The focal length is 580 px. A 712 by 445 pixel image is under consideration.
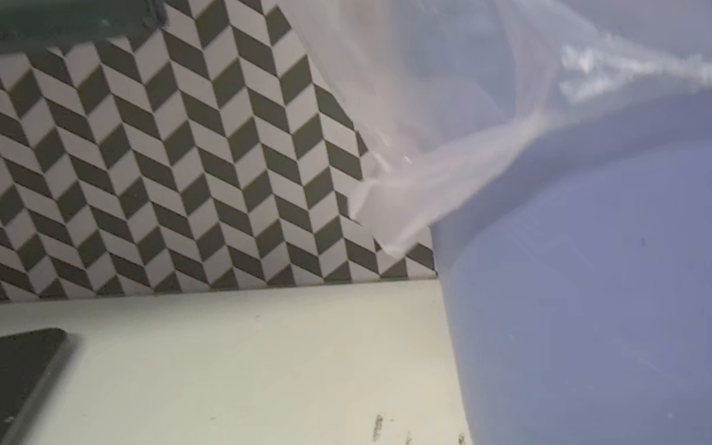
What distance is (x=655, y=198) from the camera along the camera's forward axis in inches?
3.98

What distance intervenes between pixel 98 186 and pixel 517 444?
1.424 feet

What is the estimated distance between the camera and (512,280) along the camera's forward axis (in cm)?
13.6

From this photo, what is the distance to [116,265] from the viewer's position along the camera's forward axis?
1.785 ft

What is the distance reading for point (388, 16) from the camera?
0.120m

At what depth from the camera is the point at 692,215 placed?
0.099 metres

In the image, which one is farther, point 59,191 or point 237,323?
point 59,191

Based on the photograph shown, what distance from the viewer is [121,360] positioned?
0.439 m

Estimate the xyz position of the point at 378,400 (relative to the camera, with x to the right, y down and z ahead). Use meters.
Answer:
(0.017, 0.102, 0.350)

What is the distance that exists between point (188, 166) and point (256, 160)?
0.054m

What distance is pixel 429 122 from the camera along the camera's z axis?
0.126 m

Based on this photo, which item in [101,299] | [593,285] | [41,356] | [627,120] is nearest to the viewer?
[627,120]

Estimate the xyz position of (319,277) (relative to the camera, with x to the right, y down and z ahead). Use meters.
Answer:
(-0.025, 0.047, 0.520)

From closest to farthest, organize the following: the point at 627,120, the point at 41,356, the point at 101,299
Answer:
1. the point at 627,120
2. the point at 41,356
3. the point at 101,299

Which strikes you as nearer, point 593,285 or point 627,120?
point 627,120

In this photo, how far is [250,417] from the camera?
1.184ft

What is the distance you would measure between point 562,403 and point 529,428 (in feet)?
0.058

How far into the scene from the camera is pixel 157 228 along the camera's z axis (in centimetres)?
52.6

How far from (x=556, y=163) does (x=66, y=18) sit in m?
0.155

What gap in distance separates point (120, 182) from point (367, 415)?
0.285 m

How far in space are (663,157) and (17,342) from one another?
46.9cm

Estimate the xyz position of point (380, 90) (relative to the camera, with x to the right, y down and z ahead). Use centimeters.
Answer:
(0.7, -2.7, 13.3)

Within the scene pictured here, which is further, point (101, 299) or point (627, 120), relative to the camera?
point (101, 299)
